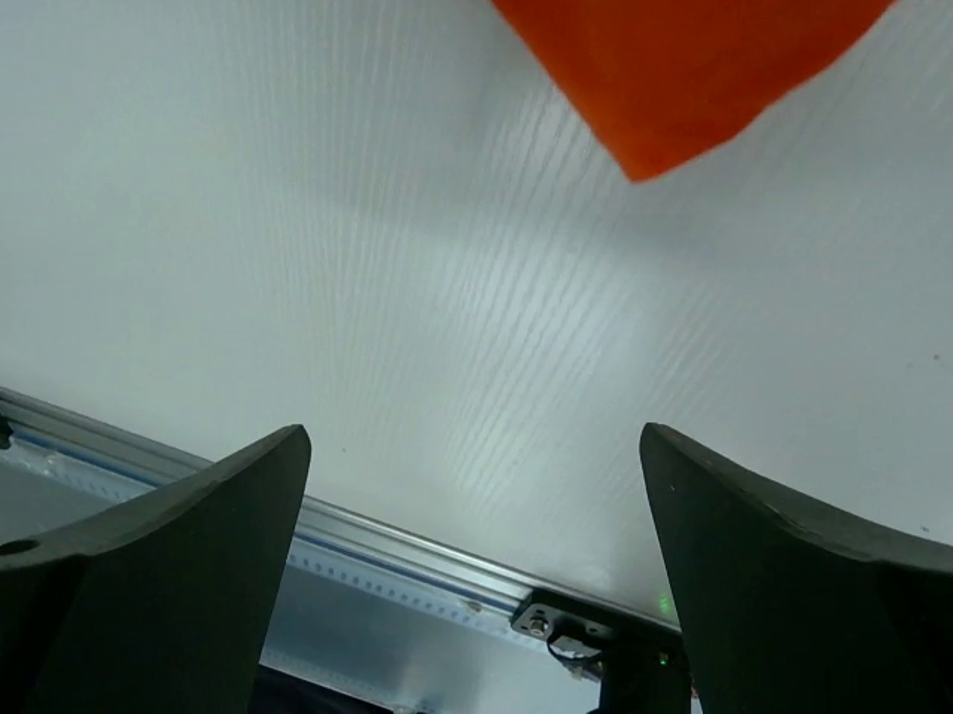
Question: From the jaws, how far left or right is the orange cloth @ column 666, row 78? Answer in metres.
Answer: 0.048 meters to the right or so.

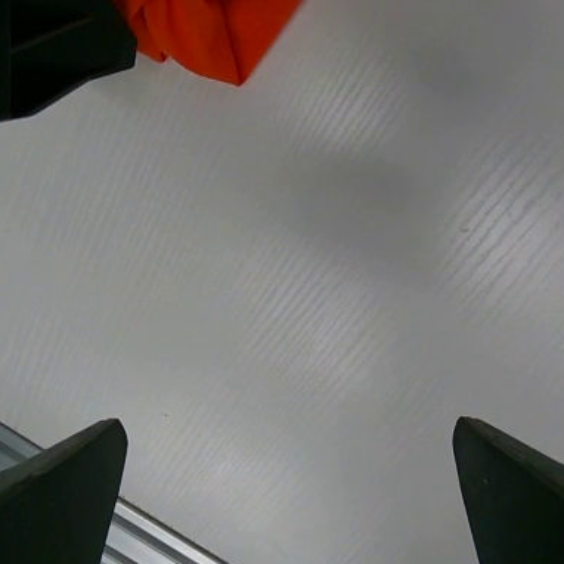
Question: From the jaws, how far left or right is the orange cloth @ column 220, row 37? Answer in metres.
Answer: 0.029 meters to the left or so.

